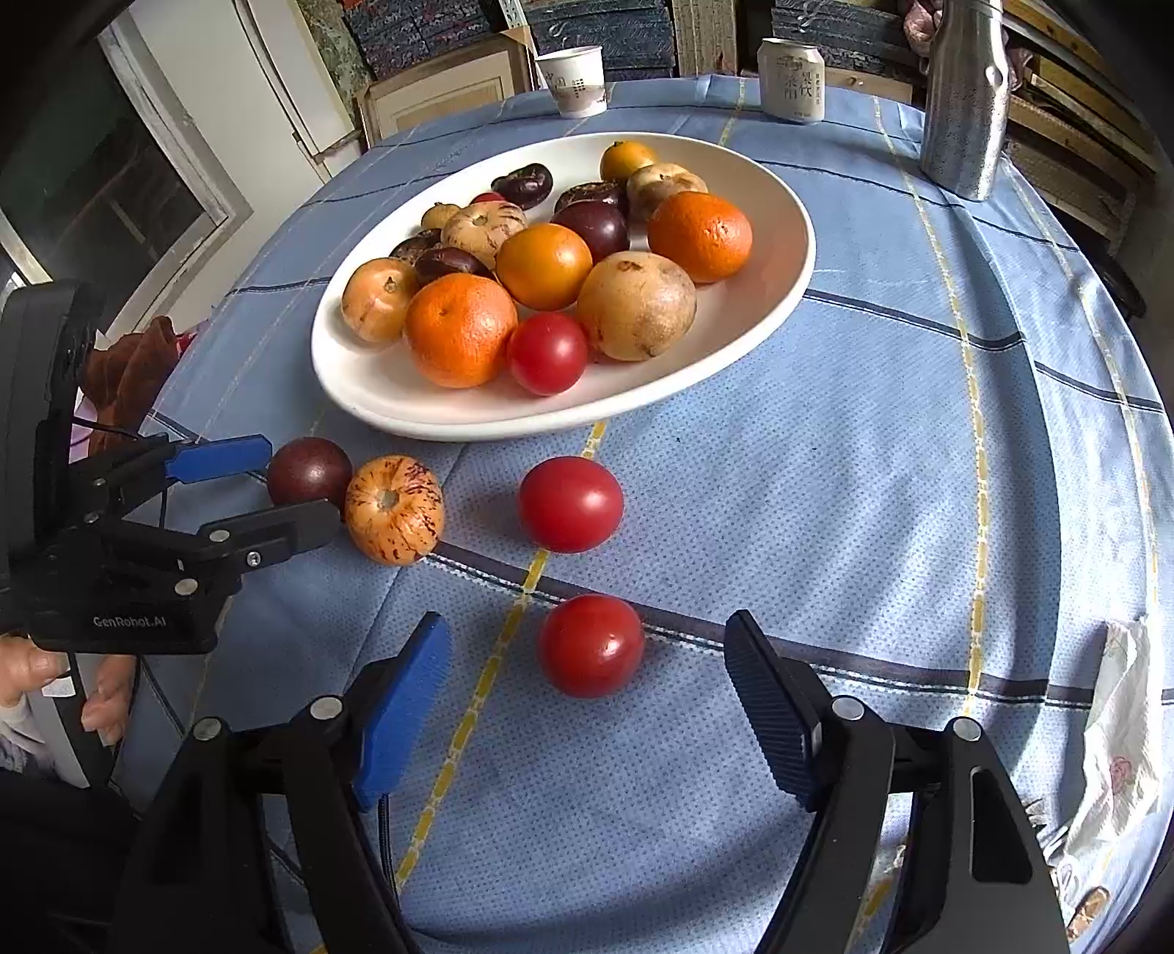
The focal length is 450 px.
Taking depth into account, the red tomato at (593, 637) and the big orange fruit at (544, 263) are 13 centimetres apart.
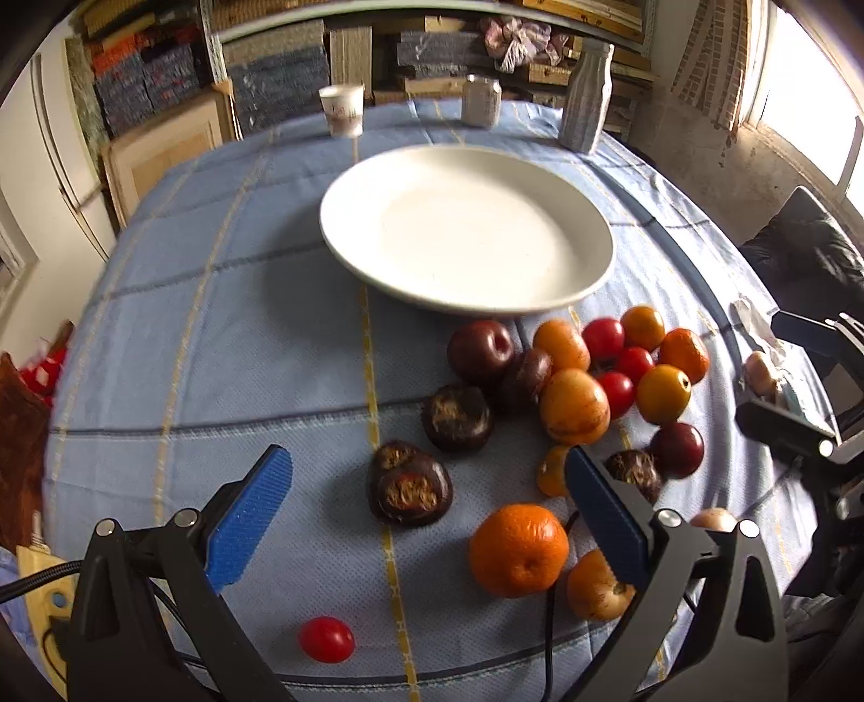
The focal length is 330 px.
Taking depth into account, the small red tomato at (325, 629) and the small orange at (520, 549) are 10 centimetres apart.
